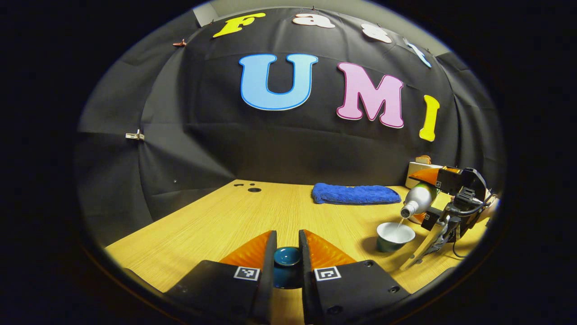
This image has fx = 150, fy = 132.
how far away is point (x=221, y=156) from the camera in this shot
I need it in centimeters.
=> 64.4
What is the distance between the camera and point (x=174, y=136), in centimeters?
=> 48.7
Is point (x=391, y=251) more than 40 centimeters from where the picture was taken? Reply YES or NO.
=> NO
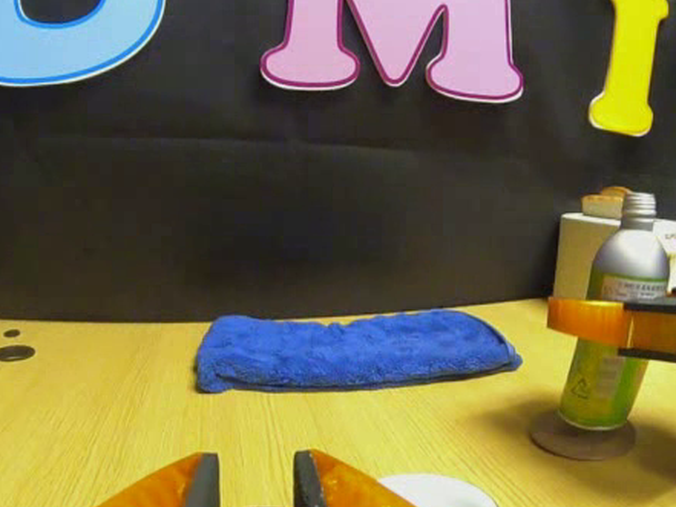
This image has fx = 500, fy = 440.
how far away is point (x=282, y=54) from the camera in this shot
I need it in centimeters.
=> 56.0
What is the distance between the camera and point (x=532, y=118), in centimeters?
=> 68.7
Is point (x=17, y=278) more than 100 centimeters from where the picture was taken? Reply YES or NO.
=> NO
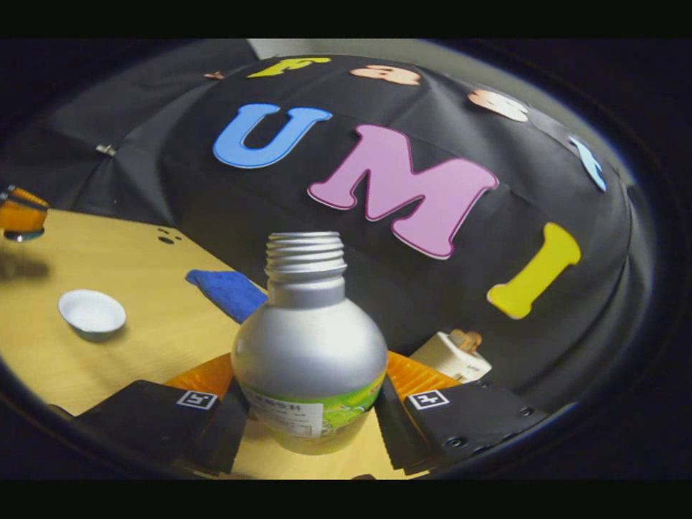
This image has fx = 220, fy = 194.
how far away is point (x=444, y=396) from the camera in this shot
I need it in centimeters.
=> 6.6
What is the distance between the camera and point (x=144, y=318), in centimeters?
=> 18.2
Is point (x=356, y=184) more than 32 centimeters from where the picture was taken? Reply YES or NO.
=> YES
